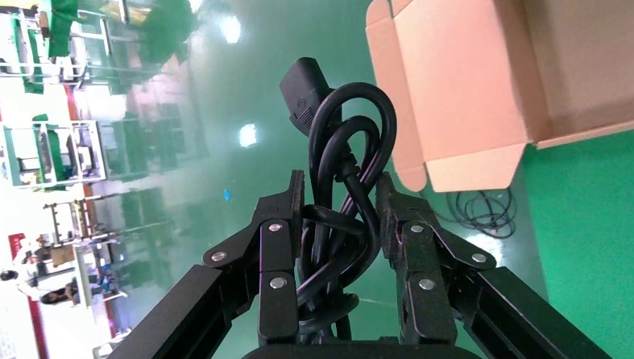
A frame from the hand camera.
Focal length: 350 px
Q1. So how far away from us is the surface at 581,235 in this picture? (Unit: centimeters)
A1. 37.4 cm

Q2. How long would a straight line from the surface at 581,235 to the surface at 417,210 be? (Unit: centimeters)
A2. 34.6 cm

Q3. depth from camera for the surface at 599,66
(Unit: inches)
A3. 13.2 in

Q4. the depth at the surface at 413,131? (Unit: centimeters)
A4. 48.3 cm

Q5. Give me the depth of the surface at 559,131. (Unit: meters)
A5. 0.366 m

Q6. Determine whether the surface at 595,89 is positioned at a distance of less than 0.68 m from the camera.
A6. yes

